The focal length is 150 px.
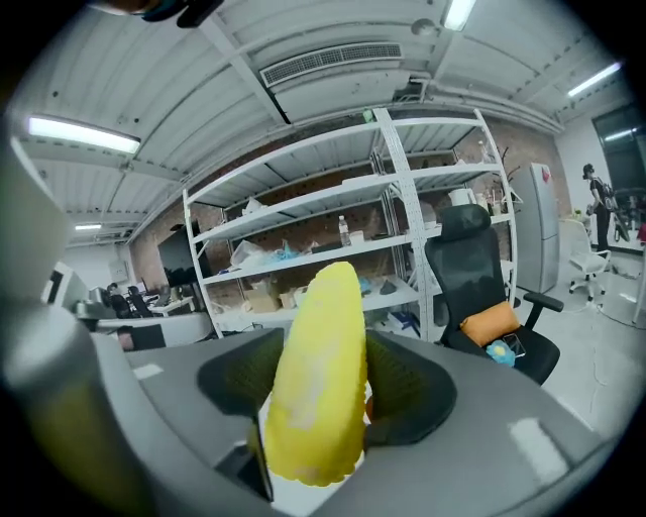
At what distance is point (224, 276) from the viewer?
120.5 cm

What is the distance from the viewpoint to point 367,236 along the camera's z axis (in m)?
1.534

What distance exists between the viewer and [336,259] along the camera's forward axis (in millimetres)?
1634

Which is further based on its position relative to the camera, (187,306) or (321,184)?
(187,306)

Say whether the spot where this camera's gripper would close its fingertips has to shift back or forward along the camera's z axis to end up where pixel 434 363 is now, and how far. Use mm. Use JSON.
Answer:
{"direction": "back", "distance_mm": 50}

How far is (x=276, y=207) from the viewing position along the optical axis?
101.9cm

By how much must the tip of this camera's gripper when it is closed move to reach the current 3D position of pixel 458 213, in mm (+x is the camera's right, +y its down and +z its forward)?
(684, -271, 490)

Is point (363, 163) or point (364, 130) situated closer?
point (364, 130)

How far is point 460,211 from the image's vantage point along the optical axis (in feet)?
1.954

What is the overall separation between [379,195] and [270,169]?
100.1cm

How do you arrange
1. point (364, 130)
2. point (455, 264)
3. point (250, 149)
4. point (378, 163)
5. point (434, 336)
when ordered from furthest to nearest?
1. point (250, 149)
2. point (378, 163)
3. point (434, 336)
4. point (364, 130)
5. point (455, 264)

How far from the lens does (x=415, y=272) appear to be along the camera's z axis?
98.3cm

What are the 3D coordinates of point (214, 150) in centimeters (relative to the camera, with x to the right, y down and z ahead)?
(-164.4, -159.9, 171.0)

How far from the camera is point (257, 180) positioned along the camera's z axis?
1309mm

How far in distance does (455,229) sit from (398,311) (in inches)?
43.59

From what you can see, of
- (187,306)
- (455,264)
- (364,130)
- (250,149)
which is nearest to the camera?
(455,264)

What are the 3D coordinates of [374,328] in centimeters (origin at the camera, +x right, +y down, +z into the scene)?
(47.2, 66.0, 128.2)

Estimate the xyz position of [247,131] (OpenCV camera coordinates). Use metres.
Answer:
(-1.032, -1.705, 1.585)

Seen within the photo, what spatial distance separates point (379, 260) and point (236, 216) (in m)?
1.787

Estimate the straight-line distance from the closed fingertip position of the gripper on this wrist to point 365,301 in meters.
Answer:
1.041

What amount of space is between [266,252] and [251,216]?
0.393 meters

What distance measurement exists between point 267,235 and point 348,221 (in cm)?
95.2

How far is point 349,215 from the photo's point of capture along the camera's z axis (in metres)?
1.540

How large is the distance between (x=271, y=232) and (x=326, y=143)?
1.128 m

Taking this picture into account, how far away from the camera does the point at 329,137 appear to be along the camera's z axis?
88.3 centimetres

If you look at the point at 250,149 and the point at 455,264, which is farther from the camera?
the point at 250,149

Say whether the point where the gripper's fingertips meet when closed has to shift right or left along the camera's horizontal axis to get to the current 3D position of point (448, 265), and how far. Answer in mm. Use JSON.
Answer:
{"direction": "right", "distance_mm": 626}
